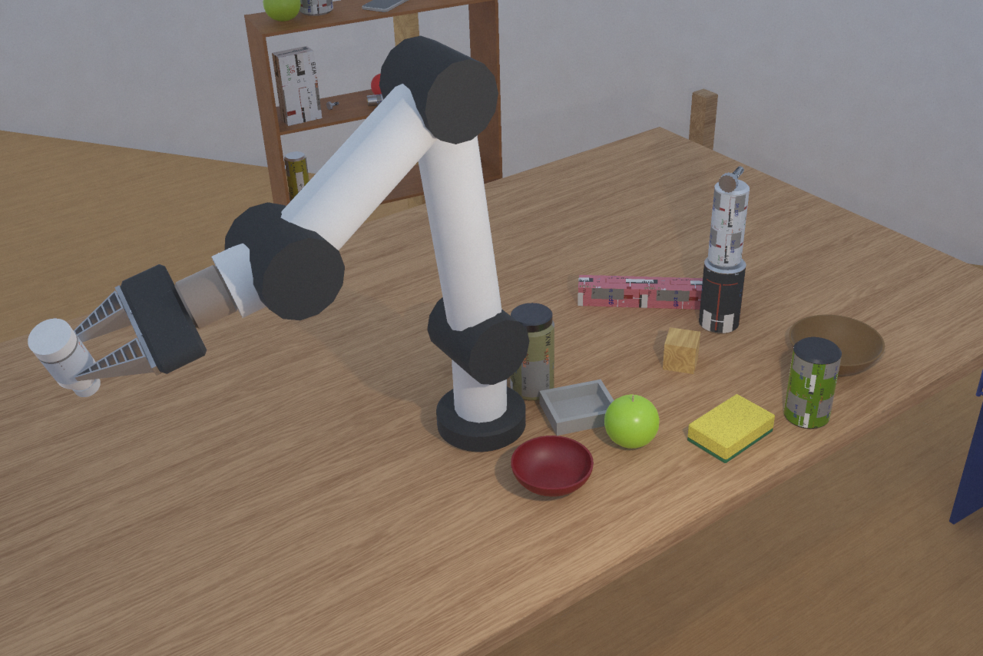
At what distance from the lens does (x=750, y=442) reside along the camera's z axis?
1502 millimetres

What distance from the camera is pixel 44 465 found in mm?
1519

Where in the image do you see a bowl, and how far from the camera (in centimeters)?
(552, 465), 148.1 centimeters

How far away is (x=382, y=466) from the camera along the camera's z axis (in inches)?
58.86

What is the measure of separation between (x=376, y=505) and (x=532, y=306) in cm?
37.7

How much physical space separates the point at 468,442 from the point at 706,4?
8.170 feet

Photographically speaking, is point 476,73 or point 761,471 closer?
point 476,73

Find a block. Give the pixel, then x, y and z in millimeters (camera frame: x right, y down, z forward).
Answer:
(681, 350), at (295, 35, 1642)

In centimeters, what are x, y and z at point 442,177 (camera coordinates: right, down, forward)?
(-5.9, -18.3, 128.9)

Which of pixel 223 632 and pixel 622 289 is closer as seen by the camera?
pixel 223 632

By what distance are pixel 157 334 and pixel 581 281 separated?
864 mm

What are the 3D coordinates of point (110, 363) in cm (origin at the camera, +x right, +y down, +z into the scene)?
(-41.3, 3.9, 114.7)

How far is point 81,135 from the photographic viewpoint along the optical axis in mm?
4805

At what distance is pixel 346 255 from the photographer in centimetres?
201.1

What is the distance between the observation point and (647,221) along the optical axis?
2.091 m

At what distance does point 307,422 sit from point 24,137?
3.933 metres

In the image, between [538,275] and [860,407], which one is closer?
[860,407]

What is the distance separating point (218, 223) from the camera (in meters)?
4.099

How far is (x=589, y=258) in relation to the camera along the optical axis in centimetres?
197.5
